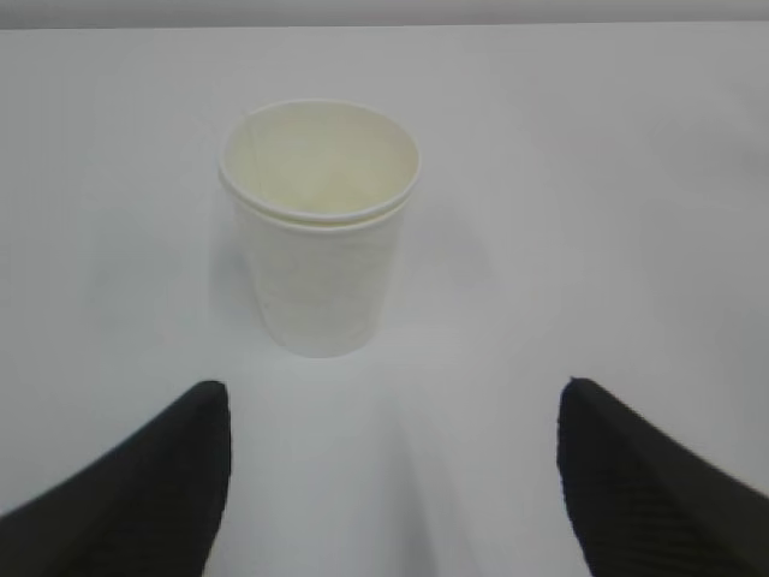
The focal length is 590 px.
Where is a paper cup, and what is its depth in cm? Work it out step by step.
Location: (319, 174)
Opposite edges: (272, 336), (337, 101)
Apparent size = √((337 - 272)² + (336 - 101)²) = 244 px
Physical size ≈ 10.0 cm
Distance = focal length × physical size / apparent size = 590 × 10.0 / 244 = 24.2 cm
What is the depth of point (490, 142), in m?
0.382
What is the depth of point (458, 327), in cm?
26.7
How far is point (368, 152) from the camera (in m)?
0.240
